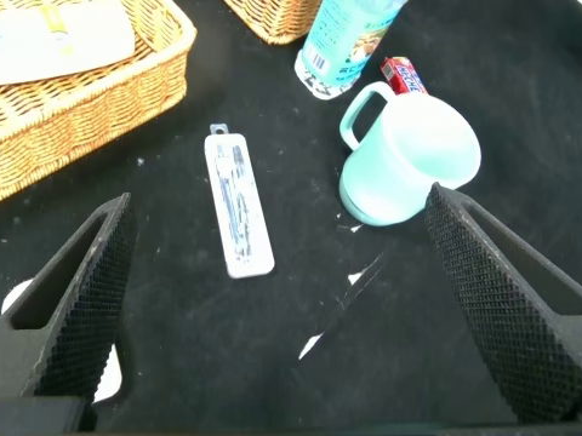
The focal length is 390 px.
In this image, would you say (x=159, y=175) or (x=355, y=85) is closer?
(x=159, y=175)

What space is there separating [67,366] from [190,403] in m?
0.209

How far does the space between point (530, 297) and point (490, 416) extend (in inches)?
11.68

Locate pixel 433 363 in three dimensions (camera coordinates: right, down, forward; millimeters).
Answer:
(112, 117, 325)

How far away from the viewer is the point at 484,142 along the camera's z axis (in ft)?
1.490

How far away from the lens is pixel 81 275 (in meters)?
0.081

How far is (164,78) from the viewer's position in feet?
1.006

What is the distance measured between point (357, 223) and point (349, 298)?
2.74 inches

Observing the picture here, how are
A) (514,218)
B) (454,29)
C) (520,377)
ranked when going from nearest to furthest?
(520,377) → (514,218) → (454,29)

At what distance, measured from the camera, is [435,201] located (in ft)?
0.395

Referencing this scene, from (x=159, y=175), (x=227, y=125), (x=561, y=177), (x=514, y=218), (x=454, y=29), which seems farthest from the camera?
(x=454, y=29)

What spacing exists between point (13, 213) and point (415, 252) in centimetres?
33.0

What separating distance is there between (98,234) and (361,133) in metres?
0.345

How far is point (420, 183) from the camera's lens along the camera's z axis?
0.923 ft

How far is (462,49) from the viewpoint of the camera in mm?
514

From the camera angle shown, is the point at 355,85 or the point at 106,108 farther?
the point at 355,85

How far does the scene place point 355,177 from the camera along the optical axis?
1.092 feet

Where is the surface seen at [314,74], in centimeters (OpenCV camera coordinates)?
(2.2, -14.2, 39.0)

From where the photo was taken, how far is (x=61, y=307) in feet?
0.240

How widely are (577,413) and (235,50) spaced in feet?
1.307

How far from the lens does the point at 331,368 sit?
296 mm

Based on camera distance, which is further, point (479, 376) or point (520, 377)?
point (479, 376)

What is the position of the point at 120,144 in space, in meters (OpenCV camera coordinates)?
(-0.143, -0.062, 0.314)
